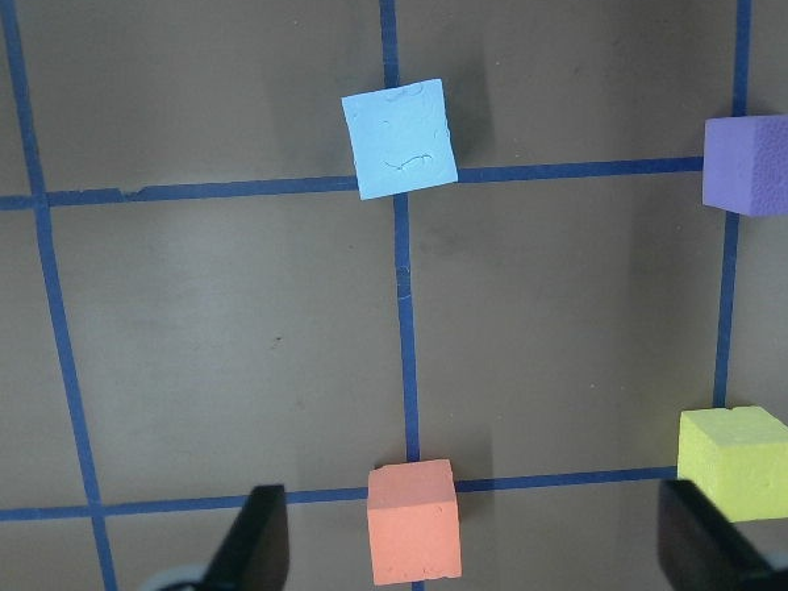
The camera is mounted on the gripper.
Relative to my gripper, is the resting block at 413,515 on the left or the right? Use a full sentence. To bring the tool in line with the resting block at 413,515, nudge it left.
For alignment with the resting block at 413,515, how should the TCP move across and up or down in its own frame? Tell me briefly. You'd move 1.9 cm to the left and 13.2 cm down.
